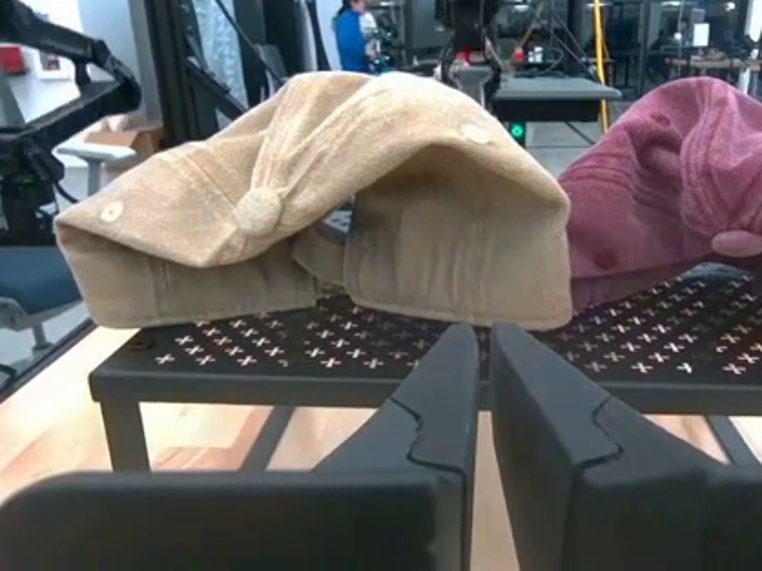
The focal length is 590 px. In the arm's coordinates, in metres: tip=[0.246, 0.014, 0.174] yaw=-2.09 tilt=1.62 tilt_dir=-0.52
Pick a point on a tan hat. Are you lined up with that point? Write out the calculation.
Tan hat: pixel (197, 243)
Going straight down, the gripper lands: below the image
Gap right in the image ≈ -0.095 m
Gap up in the image ≈ 0.104 m
Image right, in the arm's axes = (cos(yaw), sin(yaw)) = (cos(-2.09), sin(-2.09)) = (-0.496, -0.868)
Image up, in the arm's axes = (-sin(yaw), cos(yaw)) = (0.868, -0.496)
Move = gap right · image right + gap up · image up = -0.095 · (-0.496, -0.868) + 0.104 · (0.868, -0.496) = (0.137, 0.031) m
Target = tip + move = (0.246, 0.014) + (0.137, 0.031) = (0.383, 0.045) m
Distance to move = √(0.137² + 0.031²) = 0.140 m
Lined up (within 0.02 m)? 0.140 ≥ 0.02, so no
